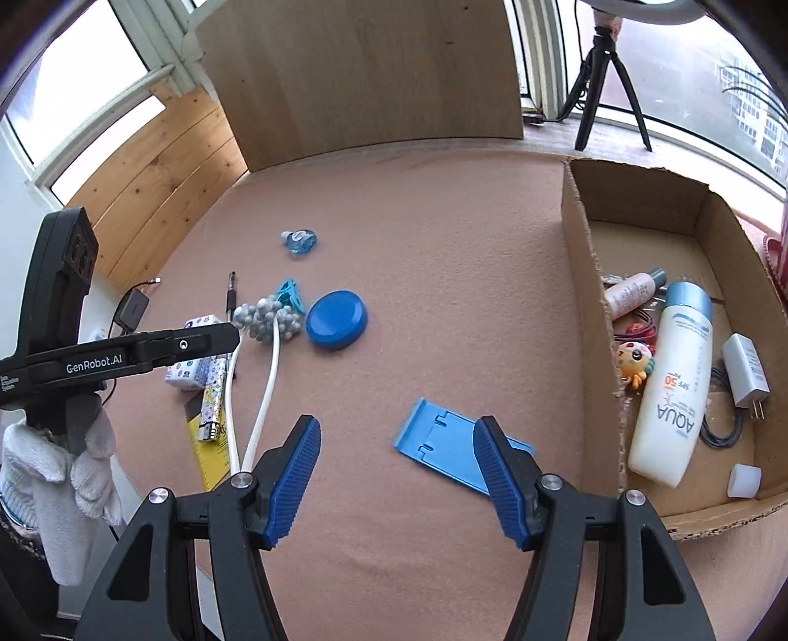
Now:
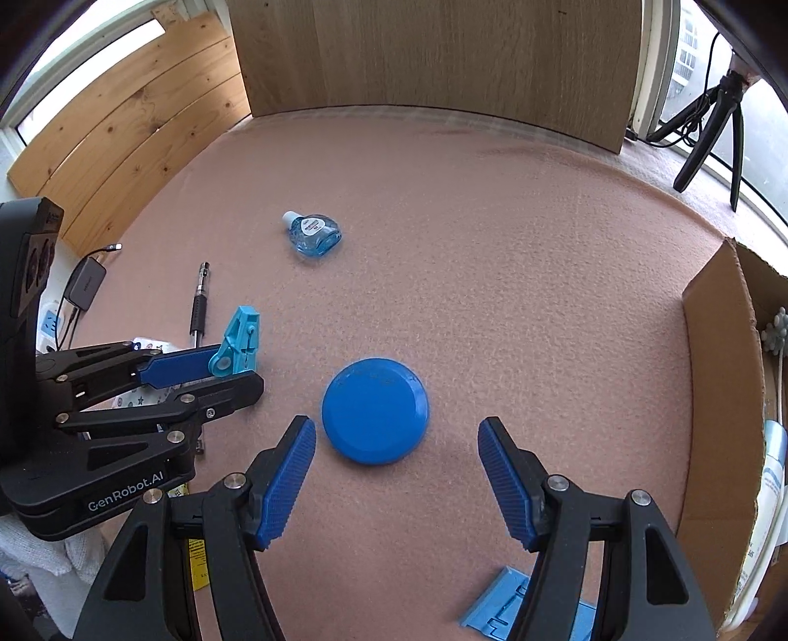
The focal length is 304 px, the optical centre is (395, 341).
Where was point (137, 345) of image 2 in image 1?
[189, 324]
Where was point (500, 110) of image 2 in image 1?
[427, 133]
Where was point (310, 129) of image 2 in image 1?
[294, 176]
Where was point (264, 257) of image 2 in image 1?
[272, 261]
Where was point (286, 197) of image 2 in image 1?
[280, 225]
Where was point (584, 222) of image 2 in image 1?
[477, 193]
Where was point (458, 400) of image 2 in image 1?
[385, 306]
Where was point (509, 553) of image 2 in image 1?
[427, 393]
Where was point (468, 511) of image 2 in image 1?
[395, 366]
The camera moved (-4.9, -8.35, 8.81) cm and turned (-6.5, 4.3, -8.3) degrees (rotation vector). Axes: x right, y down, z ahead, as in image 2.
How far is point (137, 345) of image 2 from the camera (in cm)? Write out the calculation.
Match in image 1: (189, 324)
Lens distortion: too large to triangulate
Depth by eye ≈ 15.1 cm
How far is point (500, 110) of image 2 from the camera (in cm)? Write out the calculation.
Match in image 1: (427, 133)
Lens distortion: too large to triangulate
Depth by eye ≈ 24.9 cm
